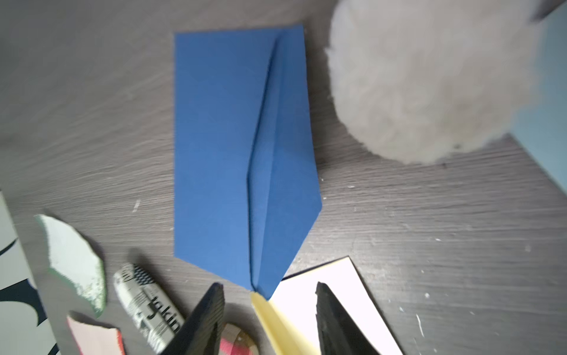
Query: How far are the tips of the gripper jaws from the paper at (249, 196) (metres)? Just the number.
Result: 0.097
